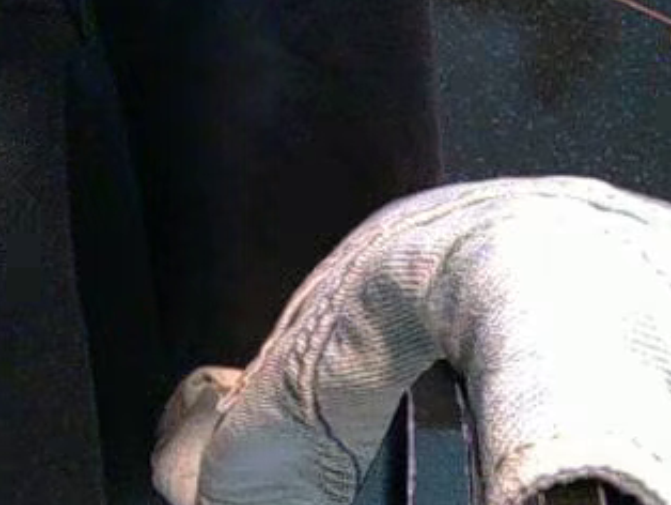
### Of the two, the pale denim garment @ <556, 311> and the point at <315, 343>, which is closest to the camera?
The pale denim garment @ <556, 311>.

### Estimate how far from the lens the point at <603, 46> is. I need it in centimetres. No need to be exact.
106 centimetres.

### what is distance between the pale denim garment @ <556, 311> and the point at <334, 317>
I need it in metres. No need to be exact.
0.05 metres.

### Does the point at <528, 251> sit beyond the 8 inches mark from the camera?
No.

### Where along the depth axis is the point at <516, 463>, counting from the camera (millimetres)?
72 millimetres.

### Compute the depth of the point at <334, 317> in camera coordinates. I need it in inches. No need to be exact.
5 inches.

